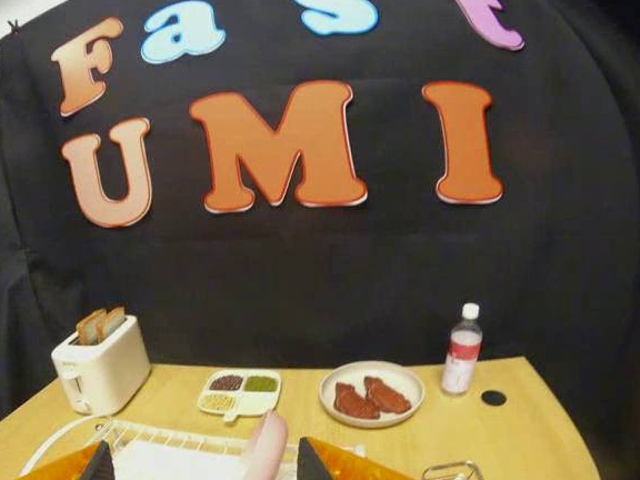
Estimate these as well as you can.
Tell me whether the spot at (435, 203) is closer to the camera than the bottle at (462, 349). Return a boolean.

False

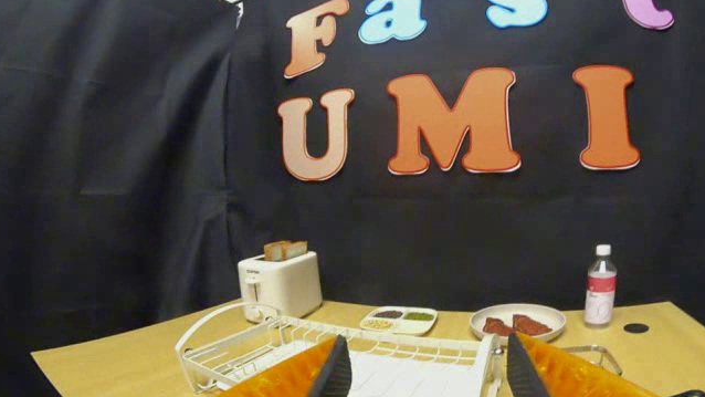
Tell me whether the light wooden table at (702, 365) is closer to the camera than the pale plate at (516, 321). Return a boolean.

True

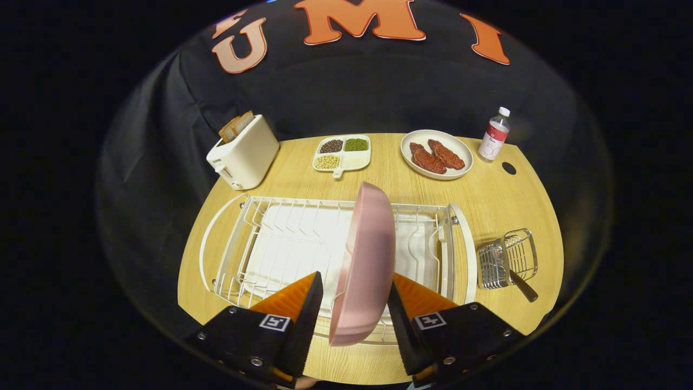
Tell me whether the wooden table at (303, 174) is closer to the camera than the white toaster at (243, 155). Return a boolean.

False

